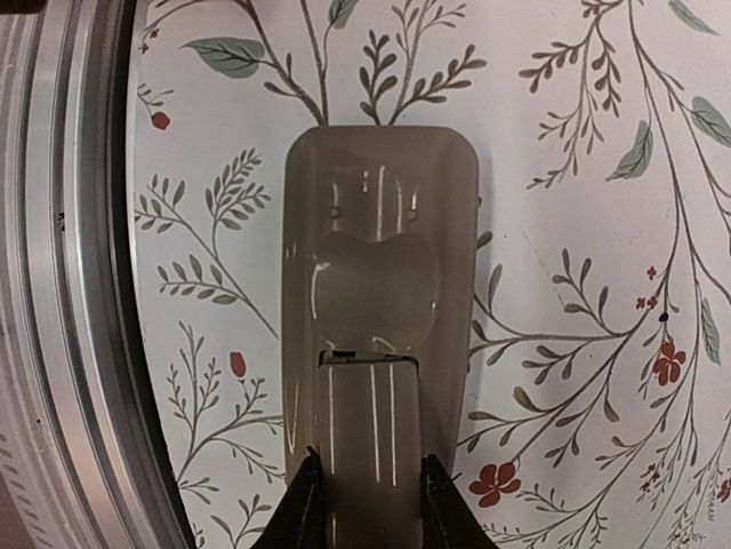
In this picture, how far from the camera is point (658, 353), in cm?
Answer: 10.5 cm.
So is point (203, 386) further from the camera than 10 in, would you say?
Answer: No.
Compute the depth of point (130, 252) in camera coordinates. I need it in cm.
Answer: 13.0 cm.
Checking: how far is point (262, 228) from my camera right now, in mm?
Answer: 115 mm.
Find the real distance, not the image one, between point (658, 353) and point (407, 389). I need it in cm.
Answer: 9.2 cm.
